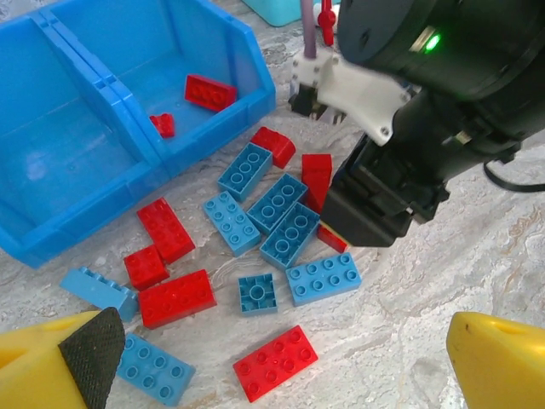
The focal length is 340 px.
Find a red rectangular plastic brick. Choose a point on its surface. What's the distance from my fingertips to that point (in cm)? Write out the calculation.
Where the fingertips would meet: pixel (281, 330), depth ~ 9.3 cm
Red rectangular plastic brick: pixel (186, 296), depth ~ 30.0 cm
Ahead = object depth - fingertip depth = 30.0 - 9.3 = 20.7 cm
Right of the fingertips ~ -8.3 cm
Down from the fingertips ~ 4.7 cm
Straight-line distance = sqrt(ahead**2 + right**2 + down**2) = sqrt(20.7**2 + (-8.3)**2 + 4.7**2) = 22.8 cm
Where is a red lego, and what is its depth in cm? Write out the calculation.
Pixel: (286, 355)
Edge pixels: (241, 384), (309, 342)
Apparent size = sqrt((309 - 241)**2 + (384 - 342)**2) = 80 px
Physical size ~ 6.3 cm
Distance = focal length * physical size / apparent size = 340 * 6.3 / 80 = 26.8 cm
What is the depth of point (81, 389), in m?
0.077
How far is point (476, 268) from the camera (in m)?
0.323
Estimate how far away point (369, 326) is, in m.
0.299
